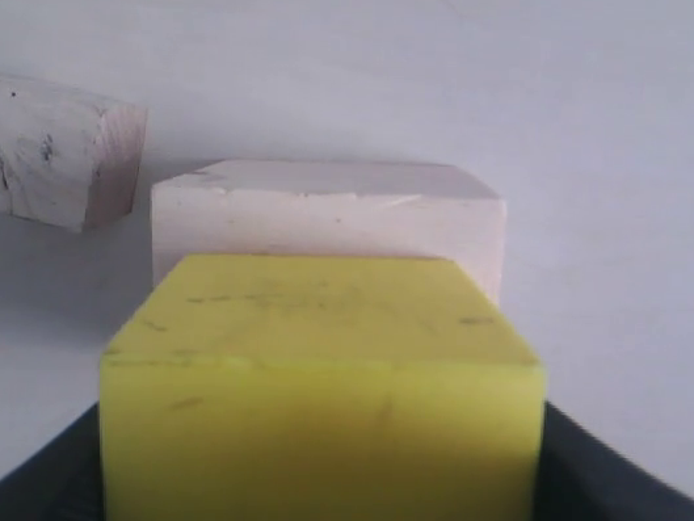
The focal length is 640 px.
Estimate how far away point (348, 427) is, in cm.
8.4
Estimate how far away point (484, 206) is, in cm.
14.4
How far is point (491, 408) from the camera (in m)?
0.083
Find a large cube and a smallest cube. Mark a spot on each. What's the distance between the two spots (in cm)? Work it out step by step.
Large cube: at (319, 421), depth ~ 8.3 cm
Smallest cube: at (54, 150), depth ~ 19.6 cm
Gap in the image plane ~ 9.3 cm
Depth gap = 19.6 - 8.3 = 11.3 cm
Straight-line distance = sqrt(gap in the image plane**2 + depth gap**2) = sqrt(9.3**2 + 11.3**2) = 14.6 cm
